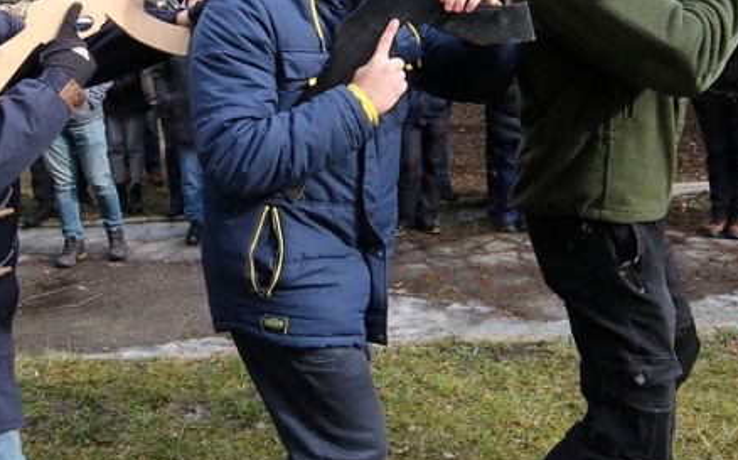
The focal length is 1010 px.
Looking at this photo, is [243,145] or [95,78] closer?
[243,145]

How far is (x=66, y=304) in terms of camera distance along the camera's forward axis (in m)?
6.37

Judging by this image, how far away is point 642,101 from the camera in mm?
2577

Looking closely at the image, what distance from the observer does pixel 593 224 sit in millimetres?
2575

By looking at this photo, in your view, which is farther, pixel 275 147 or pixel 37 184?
pixel 37 184

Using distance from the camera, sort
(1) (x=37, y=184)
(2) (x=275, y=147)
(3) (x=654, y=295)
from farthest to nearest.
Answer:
(1) (x=37, y=184)
(3) (x=654, y=295)
(2) (x=275, y=147)

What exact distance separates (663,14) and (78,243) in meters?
5.92

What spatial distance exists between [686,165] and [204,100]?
9.94 m

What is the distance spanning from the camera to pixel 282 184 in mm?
2110

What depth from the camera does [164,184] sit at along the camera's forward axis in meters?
11.3

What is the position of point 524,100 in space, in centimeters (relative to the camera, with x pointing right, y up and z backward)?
(44, 36, -276)

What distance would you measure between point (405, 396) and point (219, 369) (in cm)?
94

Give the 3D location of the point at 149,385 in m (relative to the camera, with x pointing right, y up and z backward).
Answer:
(-0.97, -0.69, -4.65)

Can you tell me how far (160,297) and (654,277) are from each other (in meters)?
4.32

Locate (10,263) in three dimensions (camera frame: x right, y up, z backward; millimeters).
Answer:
(-937, -89, -2785)

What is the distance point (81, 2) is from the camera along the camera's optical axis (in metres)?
2.67

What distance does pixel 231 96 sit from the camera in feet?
7.09

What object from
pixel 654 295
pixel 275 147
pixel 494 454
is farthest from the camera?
pixel 494 454

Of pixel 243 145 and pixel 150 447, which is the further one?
pixel 150 447

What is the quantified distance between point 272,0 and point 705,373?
321 centimetres

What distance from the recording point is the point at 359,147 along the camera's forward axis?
2234 millimetres

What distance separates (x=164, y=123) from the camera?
8660 millimetres

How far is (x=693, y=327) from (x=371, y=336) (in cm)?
118
